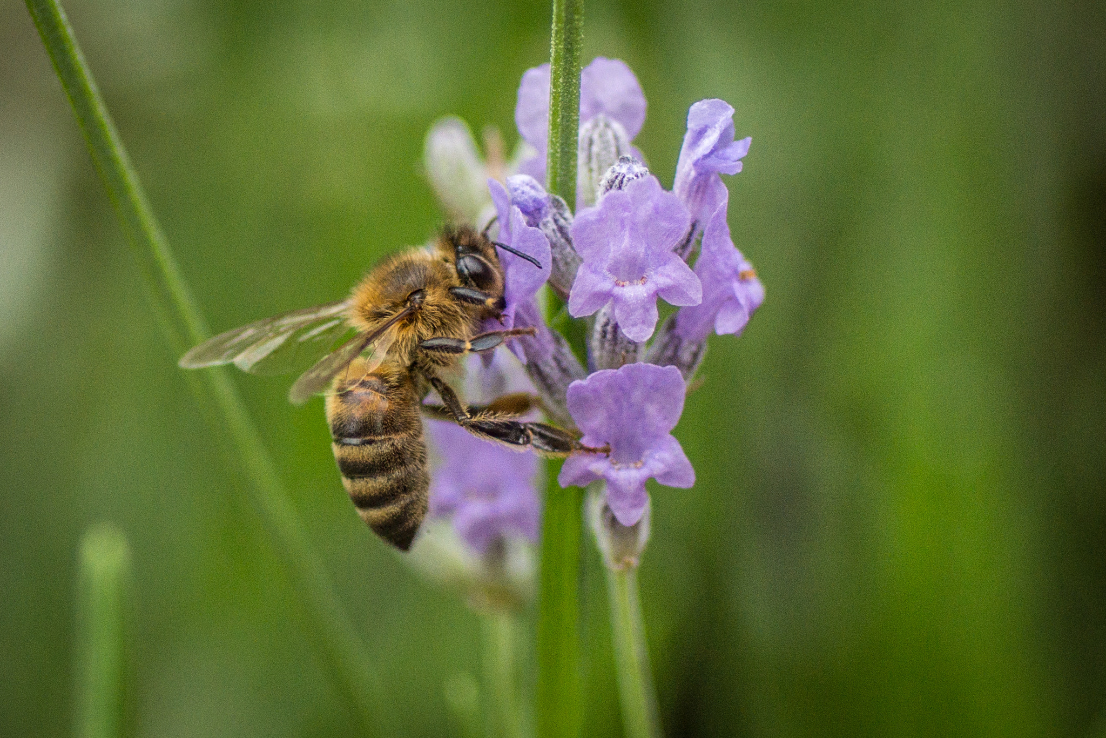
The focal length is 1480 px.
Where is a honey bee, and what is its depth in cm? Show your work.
Position in the image: (395, 370)
Edge pixels: (182, 366), (531, 330)
Apparent span = sqrt((531 - 182)^2 + (366 - 330)^2) = 351 px
Real span: about 1.4 cm
Distance from the camera = focal length * real span / apparent span = 1480 * 1.4 / 351 = 5.9 cm
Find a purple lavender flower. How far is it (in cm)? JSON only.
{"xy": [486, 466], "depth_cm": 6.2}
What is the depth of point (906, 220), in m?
0.079
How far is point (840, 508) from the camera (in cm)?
7.6
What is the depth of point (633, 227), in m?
0.049
